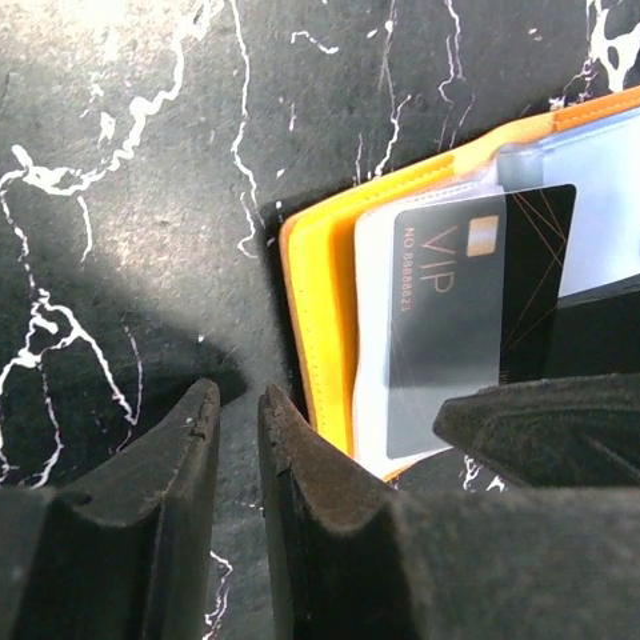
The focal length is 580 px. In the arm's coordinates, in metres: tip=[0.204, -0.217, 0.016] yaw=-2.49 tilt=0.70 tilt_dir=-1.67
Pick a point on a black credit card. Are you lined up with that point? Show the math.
Black credit card: pixel (480, 247)
Where the gripper would land if it went straight down: (227, 387)
Error right in the image: about 0.070 m
Error up in the image: about 0.032 m
Image right, in the arm's axes = (cos(yaw), sin(yaw)) = (cos(-2.49), sin(-2.49)) = (-0.795, -0.606)
Image up, in the arm's axes = (-sin(yaw), cos(yaw)) = (0.606, -0.795)
Move = error right * image right + error up * image up = 0.070 * (-0.795, -0.606) + 0.032 * (0.606, -0.795) = (-0.036, -0.068) m
New position = tip + move = (0.204, -0.217) + (-0.036, -0.068) = (0.168, -0.285) m
Length of the move = sqrt((-0.036)^2 + (-0.068)^2) = 0.077 m
Lined up (within 0.02 m)? 0.077 >= 0.02, so no
